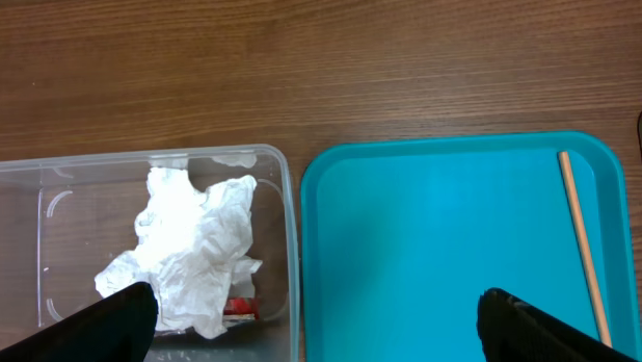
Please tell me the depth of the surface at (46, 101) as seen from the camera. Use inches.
Around 15.4 in.
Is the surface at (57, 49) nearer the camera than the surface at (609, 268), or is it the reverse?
The surface at (609, 268).
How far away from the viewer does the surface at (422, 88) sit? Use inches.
Around 14.0 in.
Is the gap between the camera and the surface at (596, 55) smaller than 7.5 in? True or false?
False.
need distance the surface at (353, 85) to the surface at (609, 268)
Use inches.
Around 12.2 in.
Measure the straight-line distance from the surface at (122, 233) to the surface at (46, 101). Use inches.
Around 7.2 in.
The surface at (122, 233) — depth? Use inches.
Around 14.5 in.
